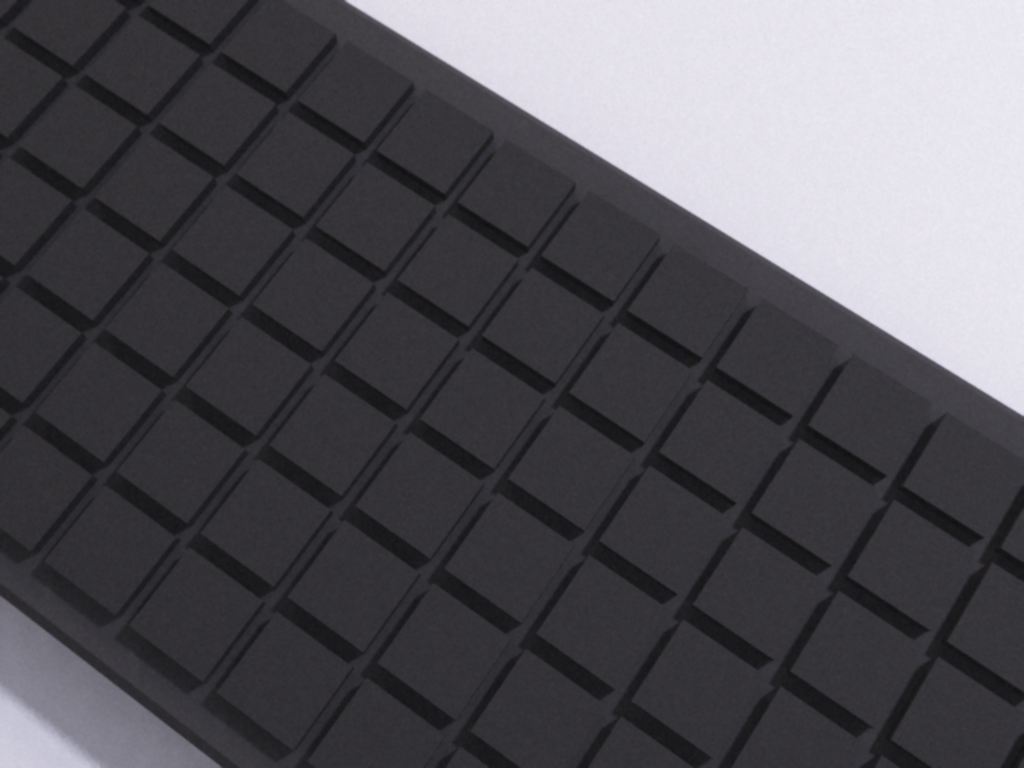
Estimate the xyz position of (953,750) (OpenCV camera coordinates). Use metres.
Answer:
(0.072, 0.059, 0.185)

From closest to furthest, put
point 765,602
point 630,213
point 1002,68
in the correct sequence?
point 765,602 < point 630,213 < point 1002,68

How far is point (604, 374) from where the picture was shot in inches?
8.02

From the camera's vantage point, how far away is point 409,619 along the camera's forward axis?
0.19 metres

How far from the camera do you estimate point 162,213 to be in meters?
0.21

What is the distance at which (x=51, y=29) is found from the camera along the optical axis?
8.86 inches

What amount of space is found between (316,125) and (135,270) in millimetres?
45

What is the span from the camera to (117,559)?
19.5cm

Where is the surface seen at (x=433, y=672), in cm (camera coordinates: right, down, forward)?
(-1.3, 4.8, 18.9)

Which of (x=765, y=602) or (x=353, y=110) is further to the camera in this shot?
(x=353, y=110)

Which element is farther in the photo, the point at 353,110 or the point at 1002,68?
the point at 1002,68

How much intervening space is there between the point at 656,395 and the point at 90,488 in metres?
0.10

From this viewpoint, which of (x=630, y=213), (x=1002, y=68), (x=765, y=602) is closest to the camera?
(x=765, y=602)

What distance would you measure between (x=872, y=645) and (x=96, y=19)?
0.19 metres

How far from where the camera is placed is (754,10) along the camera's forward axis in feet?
0.80

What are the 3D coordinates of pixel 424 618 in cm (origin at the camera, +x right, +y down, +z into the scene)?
(-1.5, 3.9, 19.1)

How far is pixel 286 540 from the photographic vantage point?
0.641ft

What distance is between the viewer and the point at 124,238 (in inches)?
8.34

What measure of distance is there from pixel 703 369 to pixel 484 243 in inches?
1.83

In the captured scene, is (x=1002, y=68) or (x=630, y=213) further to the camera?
(x=1002, y=68)

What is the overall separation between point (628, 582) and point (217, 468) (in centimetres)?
7.4

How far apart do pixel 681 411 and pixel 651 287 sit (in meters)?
0.02

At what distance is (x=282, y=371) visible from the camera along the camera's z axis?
0.20 meters
